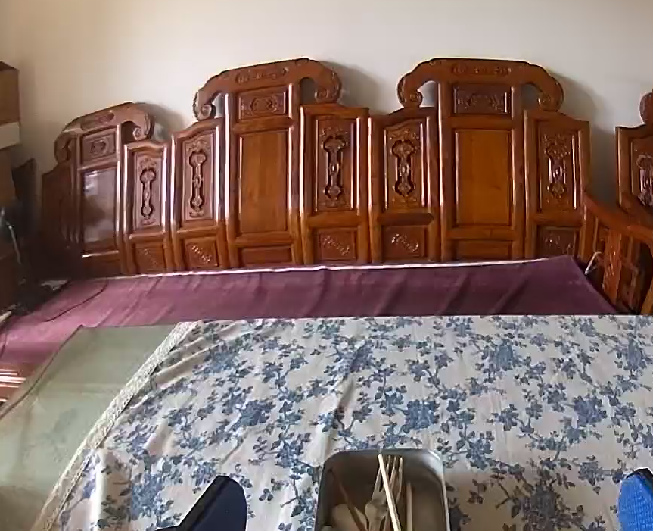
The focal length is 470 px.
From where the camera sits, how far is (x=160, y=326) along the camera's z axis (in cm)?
92.9

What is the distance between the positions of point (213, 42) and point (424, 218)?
38.94 inches

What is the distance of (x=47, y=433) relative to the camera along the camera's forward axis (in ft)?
2.057

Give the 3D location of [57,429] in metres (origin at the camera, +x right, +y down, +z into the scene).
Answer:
(-0.455, 0.233, 0.635)

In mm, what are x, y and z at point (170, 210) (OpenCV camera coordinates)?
(-567, -209, 1617)

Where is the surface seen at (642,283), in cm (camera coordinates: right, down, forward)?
(72.0, 1.8, 89.5)

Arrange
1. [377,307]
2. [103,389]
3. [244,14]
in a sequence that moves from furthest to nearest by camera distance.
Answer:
1. [244,14]
2. [377,307]
3. [103,389]

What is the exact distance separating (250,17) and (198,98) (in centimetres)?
33.1

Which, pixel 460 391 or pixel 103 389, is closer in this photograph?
pixel 460 391

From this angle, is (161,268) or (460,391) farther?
(161,268)

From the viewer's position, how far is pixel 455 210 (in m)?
1.407

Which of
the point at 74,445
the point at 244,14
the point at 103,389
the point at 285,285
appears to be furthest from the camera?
the point at 244,14

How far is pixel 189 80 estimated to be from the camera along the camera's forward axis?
1.570 metres

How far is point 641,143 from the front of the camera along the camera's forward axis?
1244 mm

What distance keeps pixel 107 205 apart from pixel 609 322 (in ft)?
5.633

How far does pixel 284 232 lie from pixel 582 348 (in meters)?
1.053

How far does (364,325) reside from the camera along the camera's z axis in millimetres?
826

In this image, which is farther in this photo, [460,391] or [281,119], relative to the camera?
[281,119]

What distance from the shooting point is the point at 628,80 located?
124.6 cm

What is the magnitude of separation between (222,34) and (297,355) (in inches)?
50.26

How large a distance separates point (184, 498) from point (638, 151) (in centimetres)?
155.1

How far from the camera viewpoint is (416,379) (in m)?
0.651

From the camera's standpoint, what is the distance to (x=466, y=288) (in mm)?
1198
